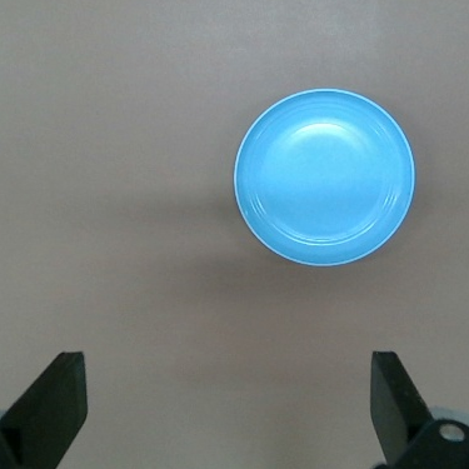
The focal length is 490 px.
Q1. My camera shows the round blue plate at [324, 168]; should I move up or down in this frame to point straight at it? Answer in JSON.
A1. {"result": "up"}

Q2. In gripper-forward terms, how far away is the round blue plate from the tips (mm)? Answer in JSON.
A2. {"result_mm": 390}

Q3. left or right to line up w/ the round blue plate? Answer in JSON.
A3. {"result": "right"}

